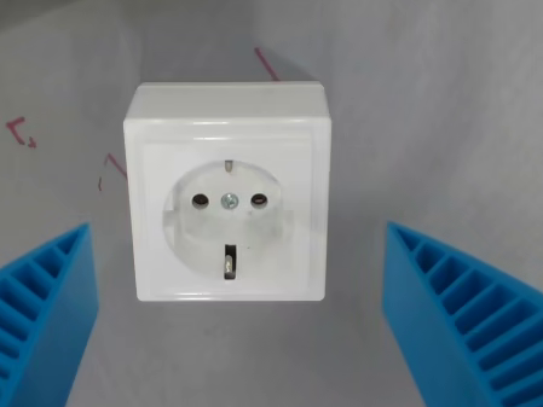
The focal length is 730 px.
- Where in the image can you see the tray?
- The camera can't see the tray from here.
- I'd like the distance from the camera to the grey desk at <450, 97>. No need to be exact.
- about 10 in
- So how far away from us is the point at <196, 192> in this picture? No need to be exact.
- about 9 in
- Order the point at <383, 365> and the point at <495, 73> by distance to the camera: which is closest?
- the point at <495, 73>
